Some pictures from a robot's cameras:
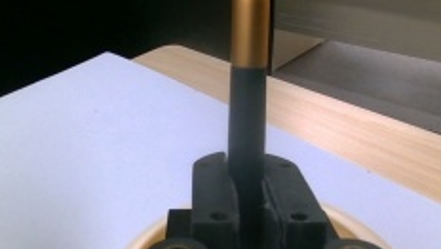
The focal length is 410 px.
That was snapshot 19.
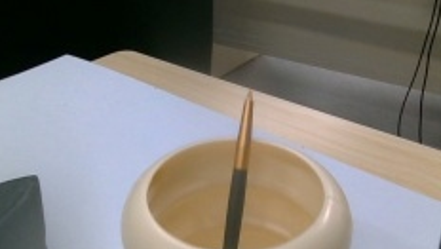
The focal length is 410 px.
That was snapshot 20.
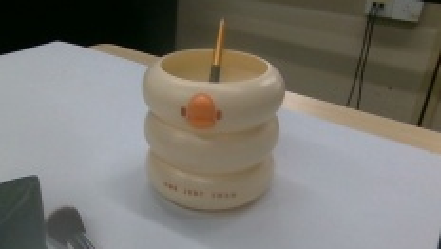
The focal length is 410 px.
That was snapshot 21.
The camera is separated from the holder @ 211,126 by 0.264 meters.
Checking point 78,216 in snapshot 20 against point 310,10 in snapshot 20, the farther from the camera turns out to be point 310,10 in snapshot 20.
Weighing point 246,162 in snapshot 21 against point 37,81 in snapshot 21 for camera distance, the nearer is point 246,162 in snapshot 21.
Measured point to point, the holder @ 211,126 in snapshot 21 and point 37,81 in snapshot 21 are 0.363 meters apart.
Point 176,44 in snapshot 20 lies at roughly 1.256 meters from the camera.
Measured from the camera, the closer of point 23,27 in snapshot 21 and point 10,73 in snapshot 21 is point 10,73 in snapshot 21.
